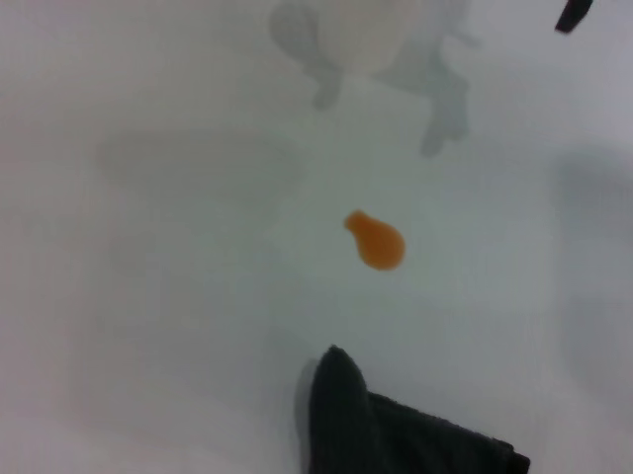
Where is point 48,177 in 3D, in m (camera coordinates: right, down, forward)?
(-0.131, -0.031, 0.305)

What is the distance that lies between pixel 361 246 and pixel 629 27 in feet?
1.028

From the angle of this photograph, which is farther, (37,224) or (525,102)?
(525,102)

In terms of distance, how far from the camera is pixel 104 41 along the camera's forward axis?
36.2 centimetres

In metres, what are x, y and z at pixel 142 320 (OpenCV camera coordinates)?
(-0.075, 0.036, 0.272)

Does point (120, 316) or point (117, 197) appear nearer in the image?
point (120, 316)

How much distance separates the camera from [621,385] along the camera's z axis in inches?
11.63

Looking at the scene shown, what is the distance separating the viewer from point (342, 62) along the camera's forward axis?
0.380 metres

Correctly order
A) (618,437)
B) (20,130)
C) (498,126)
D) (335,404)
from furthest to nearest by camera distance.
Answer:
1. (498,126)
2. (20,130)
3. (618,437)
4. (335,404)

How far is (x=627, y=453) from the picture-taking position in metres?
0.277

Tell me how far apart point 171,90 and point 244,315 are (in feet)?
0.488

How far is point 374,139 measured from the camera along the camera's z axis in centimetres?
35.6

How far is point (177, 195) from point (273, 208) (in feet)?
0.164

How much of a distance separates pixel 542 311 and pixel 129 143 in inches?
9.21

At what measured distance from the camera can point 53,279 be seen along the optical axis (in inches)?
10.84

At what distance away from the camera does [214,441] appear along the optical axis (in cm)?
24.9

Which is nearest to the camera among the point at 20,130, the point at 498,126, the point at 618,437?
the point at 618,437

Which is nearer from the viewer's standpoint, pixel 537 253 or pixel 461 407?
pixel 461 407

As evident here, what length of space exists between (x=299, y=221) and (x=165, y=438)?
0.412 ft

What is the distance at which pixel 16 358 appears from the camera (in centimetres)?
25.4

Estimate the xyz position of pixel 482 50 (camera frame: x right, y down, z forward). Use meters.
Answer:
(0.119, -0.130, 0.418)

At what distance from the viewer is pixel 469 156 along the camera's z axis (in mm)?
362

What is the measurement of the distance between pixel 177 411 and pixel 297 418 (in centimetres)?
5.0
